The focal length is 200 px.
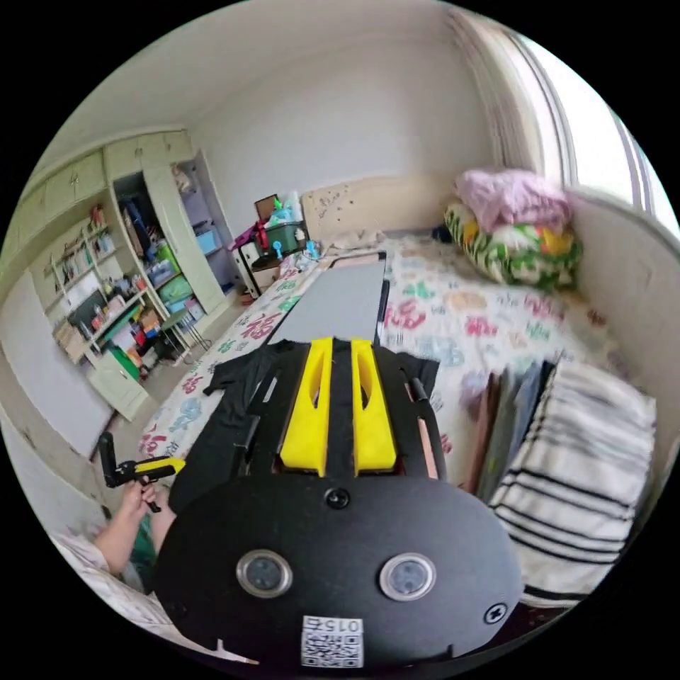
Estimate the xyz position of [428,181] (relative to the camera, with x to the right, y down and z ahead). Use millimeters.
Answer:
(1032, -1857, 1692)

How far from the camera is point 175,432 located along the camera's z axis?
2.255 feet

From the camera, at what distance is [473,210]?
40.37 inches

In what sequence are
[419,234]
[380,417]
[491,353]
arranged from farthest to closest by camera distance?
[419,234]
[491,353]
[380,417]

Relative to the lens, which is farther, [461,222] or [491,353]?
[461,222]

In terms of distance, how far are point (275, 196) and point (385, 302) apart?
8.313 ft

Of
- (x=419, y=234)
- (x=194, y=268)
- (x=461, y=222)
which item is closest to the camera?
(x=461, y=222)

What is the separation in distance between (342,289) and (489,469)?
3.955 feet

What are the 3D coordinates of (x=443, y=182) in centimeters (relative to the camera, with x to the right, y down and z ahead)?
(119.5, -183.8, 163.2)

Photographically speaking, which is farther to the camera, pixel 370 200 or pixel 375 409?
pixel 370 200

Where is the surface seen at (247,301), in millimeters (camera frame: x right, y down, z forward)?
(-1456, -697, 2990)

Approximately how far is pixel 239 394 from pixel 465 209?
6.816 ft

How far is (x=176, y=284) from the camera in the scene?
236.8 centimetres

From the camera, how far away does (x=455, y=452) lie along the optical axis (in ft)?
1.396

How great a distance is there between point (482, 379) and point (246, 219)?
3.539m

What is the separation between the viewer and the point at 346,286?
4.304 feet

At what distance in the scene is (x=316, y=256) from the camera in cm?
213.4

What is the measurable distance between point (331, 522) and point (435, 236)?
2.407 metres

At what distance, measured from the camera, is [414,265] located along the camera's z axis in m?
1.381

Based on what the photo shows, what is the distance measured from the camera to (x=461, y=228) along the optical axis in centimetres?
129.3

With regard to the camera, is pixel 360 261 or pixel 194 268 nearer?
pixel 360 261

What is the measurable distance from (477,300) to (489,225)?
0.548 metres

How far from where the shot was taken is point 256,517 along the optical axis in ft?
0.125
